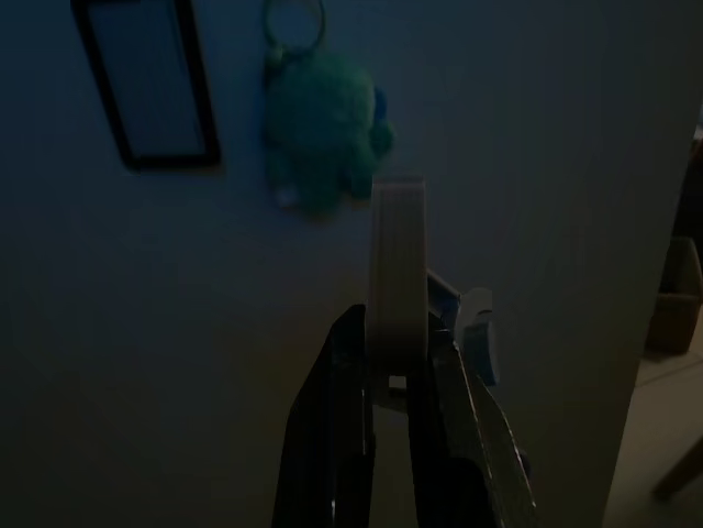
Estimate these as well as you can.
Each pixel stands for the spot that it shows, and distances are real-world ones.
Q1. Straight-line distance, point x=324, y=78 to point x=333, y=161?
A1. 4.5 centimetres

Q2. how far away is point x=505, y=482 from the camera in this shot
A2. 6.3 centimetres

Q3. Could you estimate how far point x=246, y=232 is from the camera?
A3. 29.8 centimetres

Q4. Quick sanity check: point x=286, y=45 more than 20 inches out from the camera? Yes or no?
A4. No

